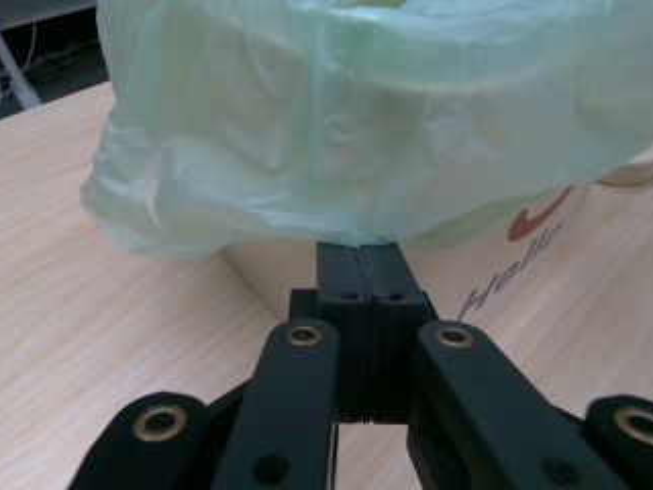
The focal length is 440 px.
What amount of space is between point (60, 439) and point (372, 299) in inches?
6.65

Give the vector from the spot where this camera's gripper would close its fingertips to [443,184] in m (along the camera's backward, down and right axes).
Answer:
(0.014, -0.021, 0.019)

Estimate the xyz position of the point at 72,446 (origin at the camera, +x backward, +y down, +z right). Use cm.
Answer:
(-17.8, 8.3, -10.4)

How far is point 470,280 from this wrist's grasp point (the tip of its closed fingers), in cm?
7.3

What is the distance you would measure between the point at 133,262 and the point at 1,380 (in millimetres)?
82

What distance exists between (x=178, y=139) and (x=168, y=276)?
11.6 cm

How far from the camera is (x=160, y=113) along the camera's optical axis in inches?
5.35

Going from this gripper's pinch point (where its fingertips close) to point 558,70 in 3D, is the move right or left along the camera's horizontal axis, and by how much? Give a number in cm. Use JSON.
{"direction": "right", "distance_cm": 4.5}

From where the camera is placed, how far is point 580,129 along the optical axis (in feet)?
0.416

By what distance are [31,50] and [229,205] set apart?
6.666ft

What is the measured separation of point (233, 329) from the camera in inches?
8.49

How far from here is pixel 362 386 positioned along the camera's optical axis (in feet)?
0.275

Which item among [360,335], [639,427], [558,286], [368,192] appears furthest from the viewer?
[558,286]

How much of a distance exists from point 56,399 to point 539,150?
0.214m

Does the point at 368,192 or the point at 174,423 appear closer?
the point at 174,423

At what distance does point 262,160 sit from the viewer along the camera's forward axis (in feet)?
0.429

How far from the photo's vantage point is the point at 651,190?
0.282 meters

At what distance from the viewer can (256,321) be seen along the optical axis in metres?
0.219

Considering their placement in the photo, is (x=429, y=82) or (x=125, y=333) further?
(x=125, y=333)

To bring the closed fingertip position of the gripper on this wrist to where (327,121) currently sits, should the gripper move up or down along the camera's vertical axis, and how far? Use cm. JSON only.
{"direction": "up", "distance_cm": 3.4}

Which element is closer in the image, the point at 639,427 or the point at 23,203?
the point at 639,427

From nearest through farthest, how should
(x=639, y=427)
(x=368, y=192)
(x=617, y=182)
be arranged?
1. (x=639, y=427)
2. (x=368, y=192)
3. (x=617, y=182)

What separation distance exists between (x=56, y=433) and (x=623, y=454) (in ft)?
0.669

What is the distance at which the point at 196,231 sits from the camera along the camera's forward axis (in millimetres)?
154

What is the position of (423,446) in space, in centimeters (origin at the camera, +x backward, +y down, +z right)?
(-7.6, 3.4, 1.7)

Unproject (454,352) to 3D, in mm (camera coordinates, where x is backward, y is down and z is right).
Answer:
(-71, 17, 20)

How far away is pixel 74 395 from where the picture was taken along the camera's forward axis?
19.3 centimetres
